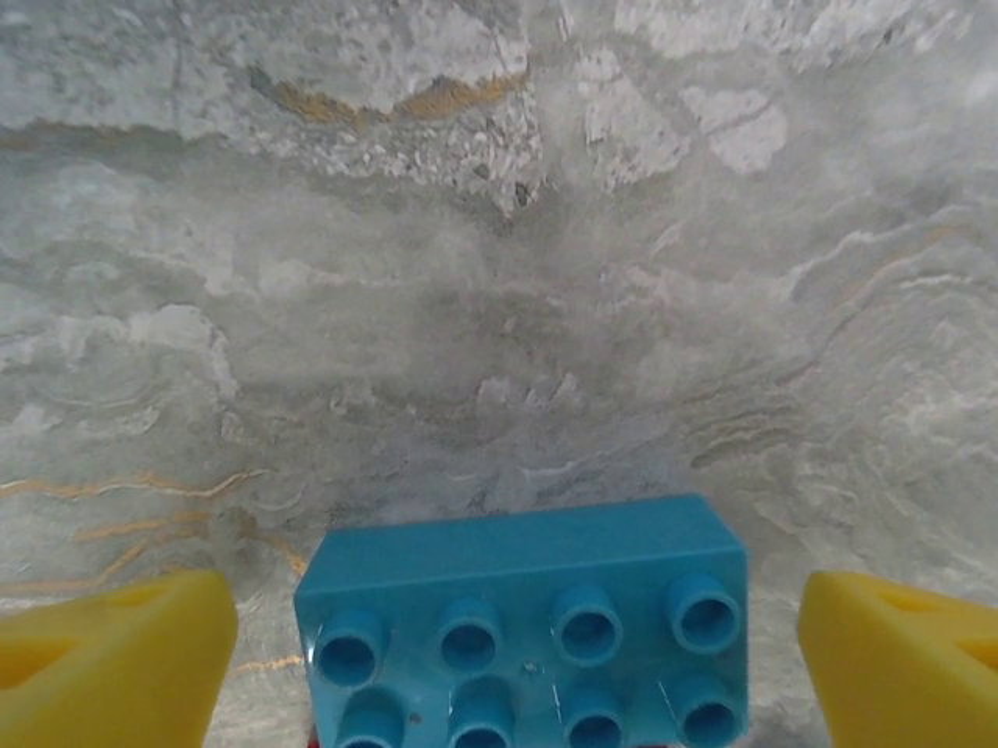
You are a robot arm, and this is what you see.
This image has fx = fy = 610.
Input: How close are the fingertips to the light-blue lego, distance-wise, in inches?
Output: 0.4
